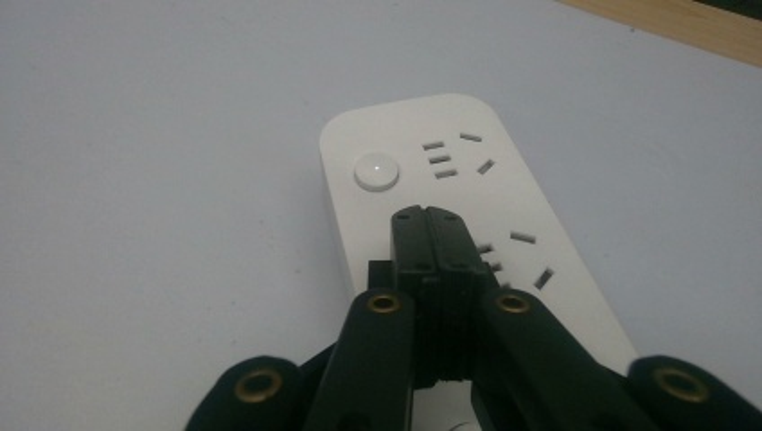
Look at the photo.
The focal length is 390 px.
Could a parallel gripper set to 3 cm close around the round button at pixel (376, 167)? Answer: yes
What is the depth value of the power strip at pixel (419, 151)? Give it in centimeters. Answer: about 13.3 cm
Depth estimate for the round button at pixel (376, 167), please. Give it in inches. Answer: about 5.0 in
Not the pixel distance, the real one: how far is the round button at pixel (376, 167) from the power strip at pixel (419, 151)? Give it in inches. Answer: about 0.7 in
